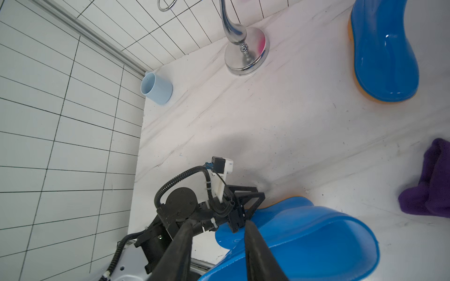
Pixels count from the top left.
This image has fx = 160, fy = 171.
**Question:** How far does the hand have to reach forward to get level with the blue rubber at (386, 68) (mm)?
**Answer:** 270 millimeters forward.

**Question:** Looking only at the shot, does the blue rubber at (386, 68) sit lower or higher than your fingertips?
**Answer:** Higher.

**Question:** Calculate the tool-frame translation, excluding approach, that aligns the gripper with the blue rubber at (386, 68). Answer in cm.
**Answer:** 32.0 centimeters right, then 6.8 centimeters up.

